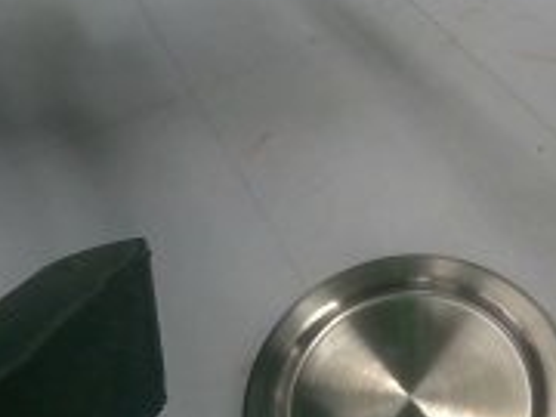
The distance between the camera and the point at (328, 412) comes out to 14.3 cm.
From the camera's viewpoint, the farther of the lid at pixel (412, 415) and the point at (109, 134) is the point at (109, 134).
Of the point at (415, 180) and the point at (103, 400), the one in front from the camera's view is the point at (103, 400).
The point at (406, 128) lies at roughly 21.8 cm from the camera.
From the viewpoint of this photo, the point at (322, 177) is 21.2 cm away.
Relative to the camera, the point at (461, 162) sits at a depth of 20.3 cm.
